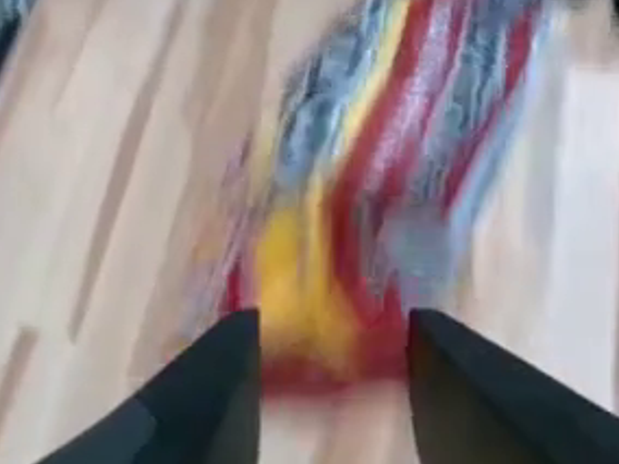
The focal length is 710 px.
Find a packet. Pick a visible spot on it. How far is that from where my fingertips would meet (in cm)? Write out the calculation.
Where the fingertips would meet: pixel (339, 340), depth ≈ 10.9 cm
Packet: pixel (375, 153), depth ≈ 12.9 cm
Forward = object depth − fingertip depth = 12.9 − 10.9 = 2.0 cm
Right of the fingertips ≈ 0.9 cm
Down from the fingertips ≈ -3.1 cm
Distance = √(forward² + right² + down²) = √(2.0² + 0.9² + (-3.1)²) = 3.8 cm
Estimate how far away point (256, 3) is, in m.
0.59
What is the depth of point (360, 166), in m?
0.13
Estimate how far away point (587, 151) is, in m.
0.50
